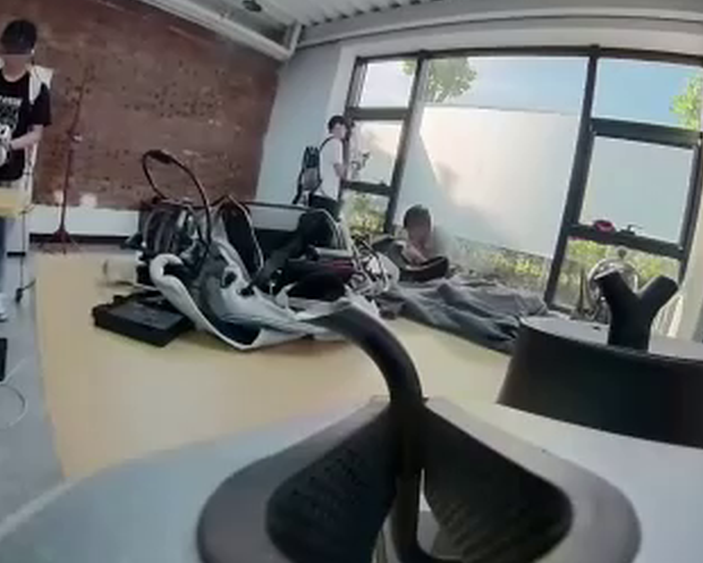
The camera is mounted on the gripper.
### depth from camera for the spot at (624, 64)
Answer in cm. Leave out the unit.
180.5

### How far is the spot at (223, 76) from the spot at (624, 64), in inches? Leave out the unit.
158.6

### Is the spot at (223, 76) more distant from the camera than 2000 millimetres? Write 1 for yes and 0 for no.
1

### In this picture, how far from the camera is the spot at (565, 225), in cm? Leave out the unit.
231.3

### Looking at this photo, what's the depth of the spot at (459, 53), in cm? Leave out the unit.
270.8

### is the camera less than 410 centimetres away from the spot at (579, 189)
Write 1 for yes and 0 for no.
1

